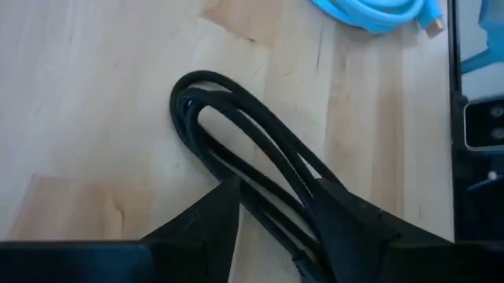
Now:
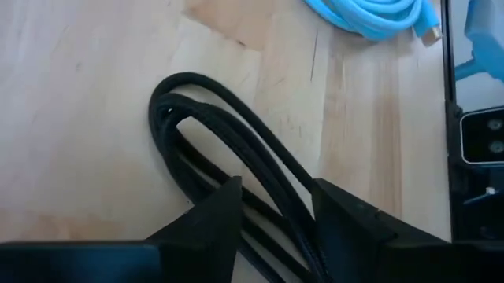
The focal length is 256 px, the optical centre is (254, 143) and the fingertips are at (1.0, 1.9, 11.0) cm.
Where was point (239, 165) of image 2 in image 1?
[251, 147]
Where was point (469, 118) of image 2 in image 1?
[472, 106]
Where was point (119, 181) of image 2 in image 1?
[151, 160]
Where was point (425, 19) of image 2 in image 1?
[429, 11]
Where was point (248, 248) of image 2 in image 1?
[266, 219]
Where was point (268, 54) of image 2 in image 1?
[277, 50]
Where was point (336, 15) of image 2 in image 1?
[340, 11]
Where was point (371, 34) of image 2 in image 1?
[373, 28]
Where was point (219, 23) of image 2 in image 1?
[232, 23]
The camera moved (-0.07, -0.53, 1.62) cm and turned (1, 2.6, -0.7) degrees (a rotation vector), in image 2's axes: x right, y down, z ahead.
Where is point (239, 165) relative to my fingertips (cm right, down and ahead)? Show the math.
Same point in image 1: (251, 147)
Lens distortion: small
With the camera's turn undone = (251, 147) rotated by (-1, -2.6, 0.7) degrees = (239, 151)
Disparity in y = 151 - 165 = -14 px
Pixels from centre = 151 - 143 = 8 px
Depth = (focal length * move down - pixels from centre * move ahead) / disparity = (256 * (-0.53) - 8 * 1.62) / (-14) = (-135.68 - 12.96) / (-14) = -148.64 / (-14) = 10.6 cm
Right of the camera = (x - centre x) * depth / focal length = (239 - 254) * 10.6 / 256 = -0.6 cm
Down from the camera = (y - centre y) * depth / focal length = (165 - 143) * 10.6 / 256 = 0.9 cm
Offset = (right, down, depth) - fingertips = (-0.6, 0.9, 10.6) - (1.0, 1.9, 11.0) = (-1.6, -1.0, -0.4) cm
Between the fingers? maybe
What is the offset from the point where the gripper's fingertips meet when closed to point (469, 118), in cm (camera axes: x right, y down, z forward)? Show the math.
Same point in image 1: (472, 106)
Lens distortion: small
With the camera's turn undone = (472, 106) rotated by (-1, -2.6, 0.7) degrees = (453, 114)
Disparity in x = 453 - 469 = -16 px
Pixels from centre = 453 - 254 = 199 px
Depth = (focal length * move right - pixels from centre * move ahead) / disparity = (256 * (-0.07) - 199 * 1.62) / (-16) = (-17.92 - 322.38) / (-16) = -340.3 / (-16) = 21.3 cm
Right of the camera ≈ 18.2 cm
Down from the camera ≈ -2.1 cm
Offset = (right, down, depth) - fingertips = (18.2, -2.1, 21.3) - (1.0, 1.9, 11.0) = (17.2, -4.0, 10.3) cm
Between the fingers? no
